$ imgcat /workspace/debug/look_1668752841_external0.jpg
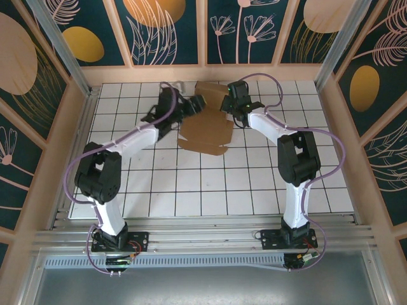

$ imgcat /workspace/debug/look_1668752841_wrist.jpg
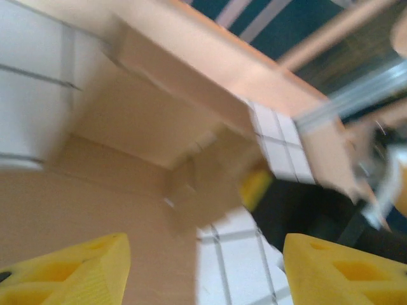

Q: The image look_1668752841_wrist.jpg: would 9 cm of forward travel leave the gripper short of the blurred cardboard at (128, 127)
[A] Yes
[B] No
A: A
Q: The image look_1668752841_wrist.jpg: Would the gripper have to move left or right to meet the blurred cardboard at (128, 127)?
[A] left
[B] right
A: A
